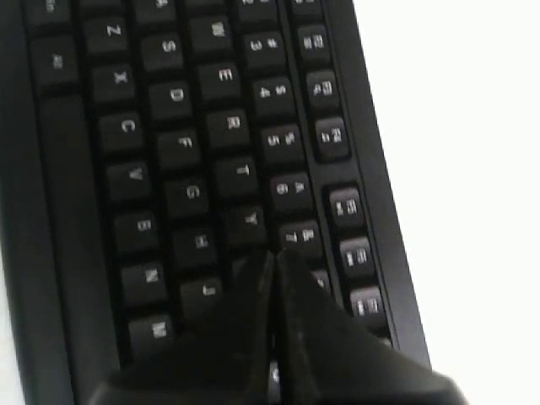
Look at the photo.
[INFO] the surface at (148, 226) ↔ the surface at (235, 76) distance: 64 mm
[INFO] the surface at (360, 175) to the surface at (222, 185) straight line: 53 mm
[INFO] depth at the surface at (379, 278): 154 mm
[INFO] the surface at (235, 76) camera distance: 157 mm
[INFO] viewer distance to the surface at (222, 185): 152 mm
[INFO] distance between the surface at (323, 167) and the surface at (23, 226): 111 mm
